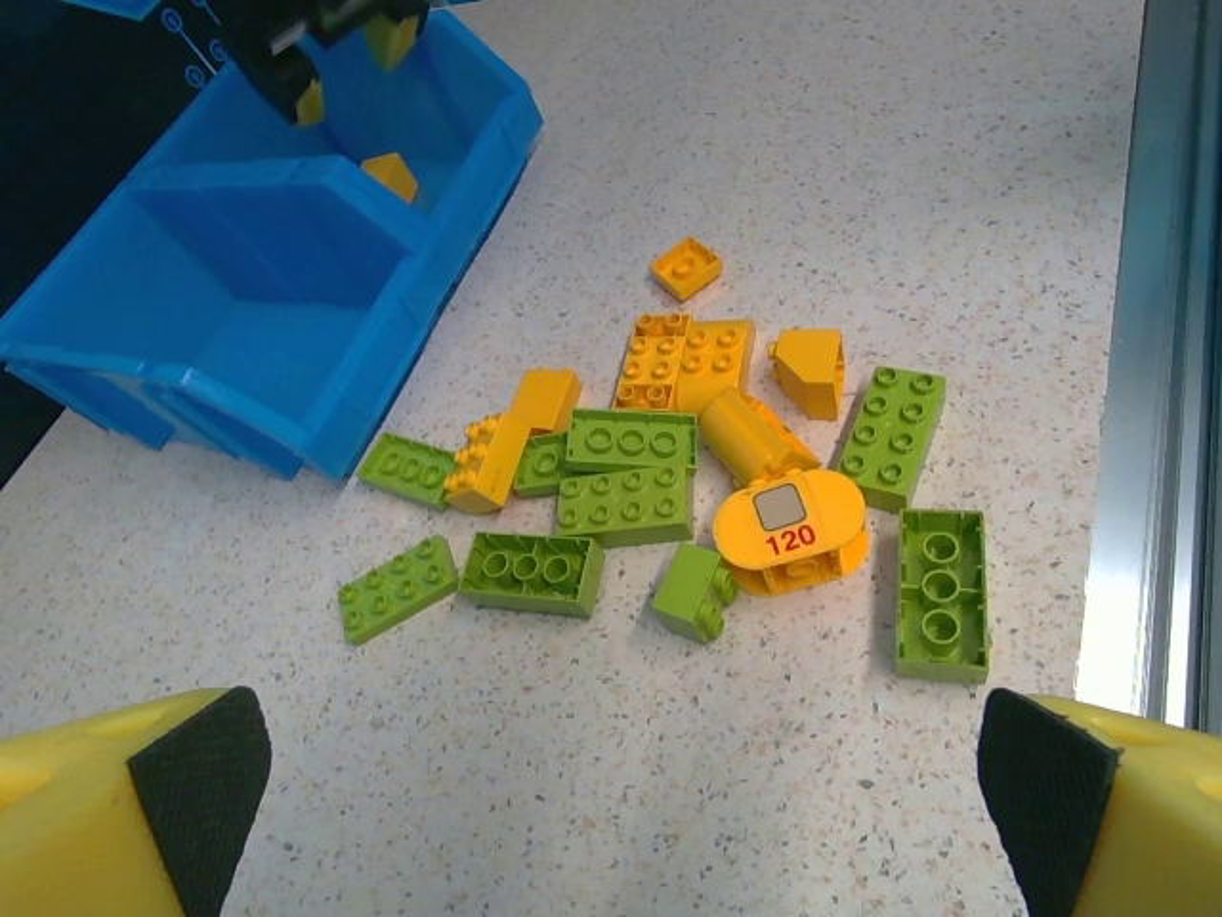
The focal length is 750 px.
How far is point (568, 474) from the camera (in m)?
0.381
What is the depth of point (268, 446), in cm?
43.2
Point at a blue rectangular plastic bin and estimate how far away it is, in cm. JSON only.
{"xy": [243, 306], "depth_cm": 57.7}
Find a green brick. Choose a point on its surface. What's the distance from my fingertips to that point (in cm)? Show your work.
Where the fingertips would meet: pixel (621, 730), depth ≈ 9.3 cm
Green brick: pixel (944, 640), depth ≈ 27.9 cm
Forward = object depth - fingertip depth = 27.9 - 9.3 = 18.6 cm
Right of the fingertips ≈ 12.5 cm
Down from the fingertips ≈ 3.5 cm
Straight-line distance = sqrt(forward^2 + right^2 + down^2) = sqrt(18.6^2 + 12.5^2 + 3.5^2) = 22.7 cm
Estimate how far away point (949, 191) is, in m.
0.412
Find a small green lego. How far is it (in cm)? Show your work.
Location: (396, 591)
Opposite edges: (342, 621), (451, 559)
Span in pixels = sqrt((451 - 342)^2 + (621 - 559)^2) = 125 px
Actual span ≈ 6.5 cm
Depth = focal length * actual span / span in pixels = 750 * 6.5 / 125 = 39.0 cm
